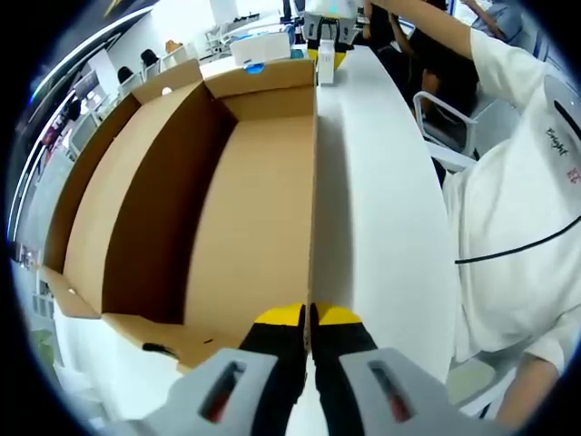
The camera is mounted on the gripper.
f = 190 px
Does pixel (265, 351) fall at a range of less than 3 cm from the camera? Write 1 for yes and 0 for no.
0
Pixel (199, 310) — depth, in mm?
153 mm
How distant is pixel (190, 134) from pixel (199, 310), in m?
0.195 m
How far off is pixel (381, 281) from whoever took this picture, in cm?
15.7 cm
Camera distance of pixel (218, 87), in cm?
19.0 cm
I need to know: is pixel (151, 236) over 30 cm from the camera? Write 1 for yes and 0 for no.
0
